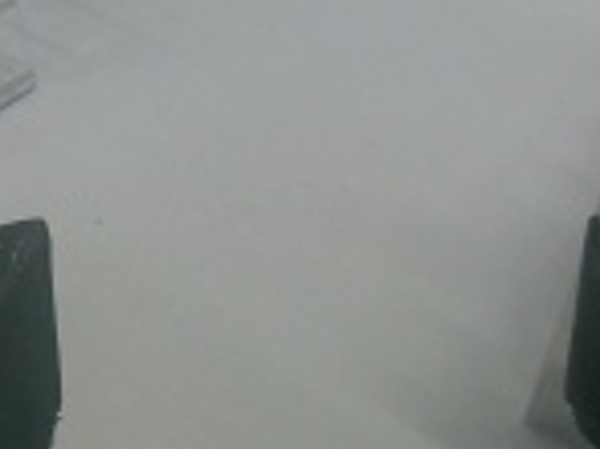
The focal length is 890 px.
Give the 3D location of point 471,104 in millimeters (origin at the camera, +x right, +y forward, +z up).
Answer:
(53, 287, 37)

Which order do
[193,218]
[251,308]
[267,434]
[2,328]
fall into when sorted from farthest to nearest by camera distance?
1. [193,218]
2. [251,308]
3. [267,434]
4. [2,328]

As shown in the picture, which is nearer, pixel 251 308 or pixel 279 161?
pixel 251 308

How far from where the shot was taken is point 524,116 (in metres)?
0.28

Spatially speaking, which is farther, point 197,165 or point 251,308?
point 197,165

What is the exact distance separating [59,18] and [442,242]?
17.2cm

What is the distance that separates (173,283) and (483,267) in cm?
8.1

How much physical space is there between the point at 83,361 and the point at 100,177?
0.07 meters

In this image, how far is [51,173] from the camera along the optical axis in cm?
26.2

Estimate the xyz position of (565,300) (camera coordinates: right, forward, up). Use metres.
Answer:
(0.066, 0.226, -0.019)

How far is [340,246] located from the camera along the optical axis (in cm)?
24.0

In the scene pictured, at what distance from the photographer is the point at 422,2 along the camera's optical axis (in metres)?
0.33

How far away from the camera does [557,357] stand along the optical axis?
0.612 ft

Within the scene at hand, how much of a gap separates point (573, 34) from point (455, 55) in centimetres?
4.4

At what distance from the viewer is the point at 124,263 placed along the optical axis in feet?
0.77

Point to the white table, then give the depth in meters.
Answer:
(328,108), 0.286 meters

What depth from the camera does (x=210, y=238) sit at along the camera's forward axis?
0.795 feet

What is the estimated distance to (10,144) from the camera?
0.27 metres
